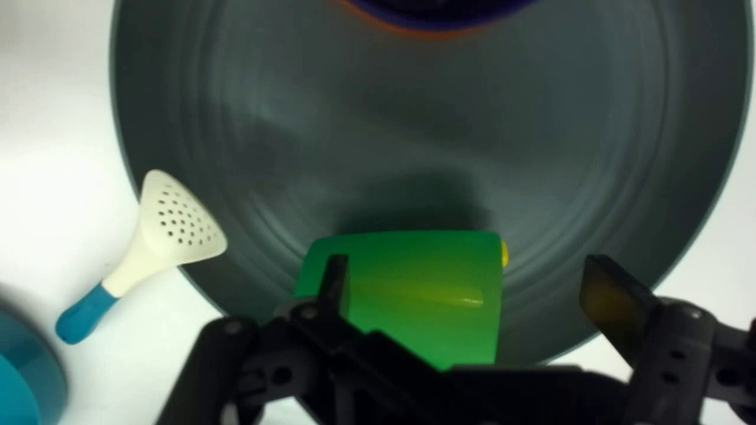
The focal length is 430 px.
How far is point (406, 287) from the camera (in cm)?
17.0
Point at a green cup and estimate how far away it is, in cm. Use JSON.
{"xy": [407, 283], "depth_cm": 17.1}
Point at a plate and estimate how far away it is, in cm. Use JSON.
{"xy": [384, 118], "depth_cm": 20.6}
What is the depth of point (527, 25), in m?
0.192
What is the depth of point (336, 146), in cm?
21.1
